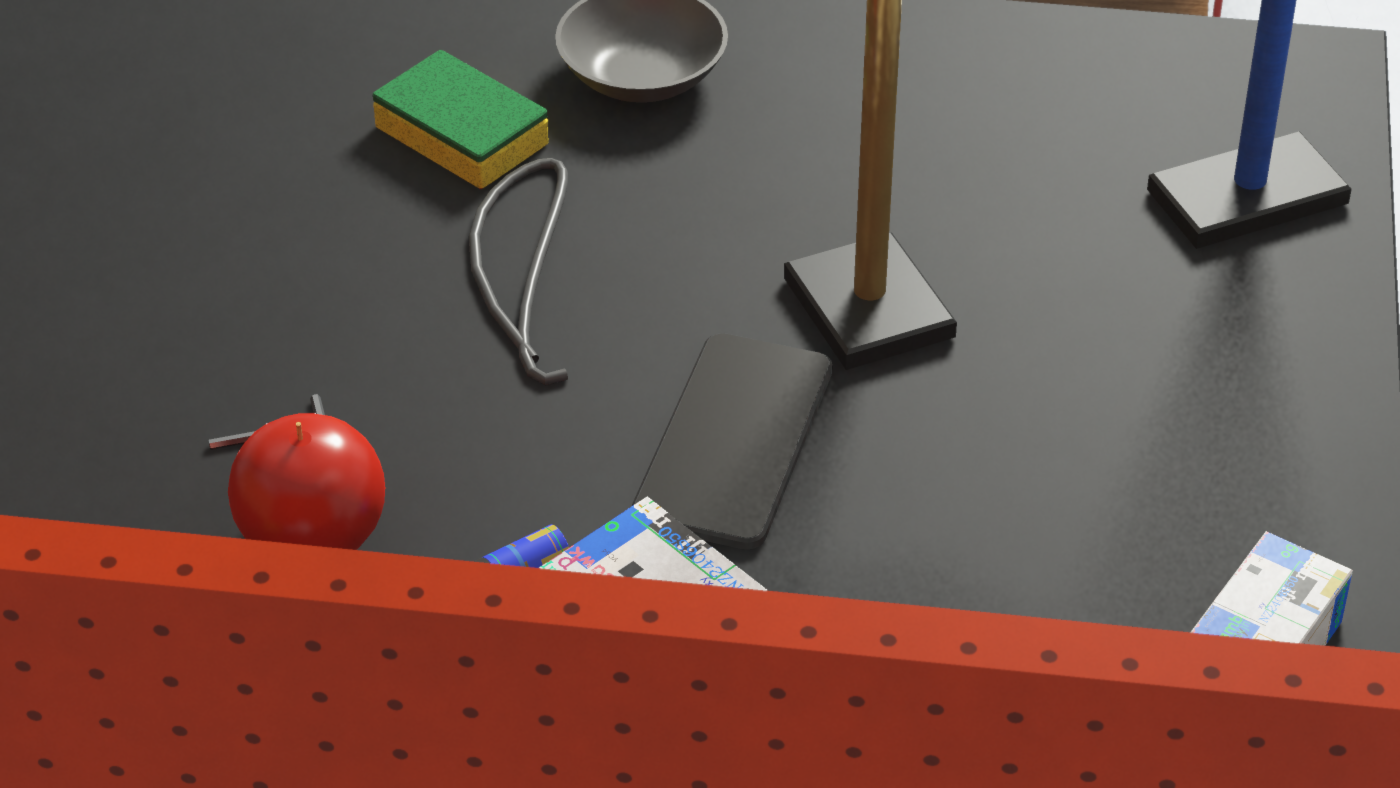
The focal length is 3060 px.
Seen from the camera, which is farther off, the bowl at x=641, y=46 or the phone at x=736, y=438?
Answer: The bowl
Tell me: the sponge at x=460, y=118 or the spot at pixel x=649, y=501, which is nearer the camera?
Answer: The spot at pixel x=649, y=501
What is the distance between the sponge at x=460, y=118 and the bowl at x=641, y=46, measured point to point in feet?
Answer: 0.5 ft
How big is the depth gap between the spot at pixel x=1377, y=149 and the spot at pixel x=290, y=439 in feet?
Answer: 0.9 ft
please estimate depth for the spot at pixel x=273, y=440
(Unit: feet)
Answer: 4.9 ft
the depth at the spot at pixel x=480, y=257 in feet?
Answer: 5.6 ft
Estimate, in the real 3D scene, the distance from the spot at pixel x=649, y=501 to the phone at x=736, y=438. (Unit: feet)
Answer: 0.4 ft
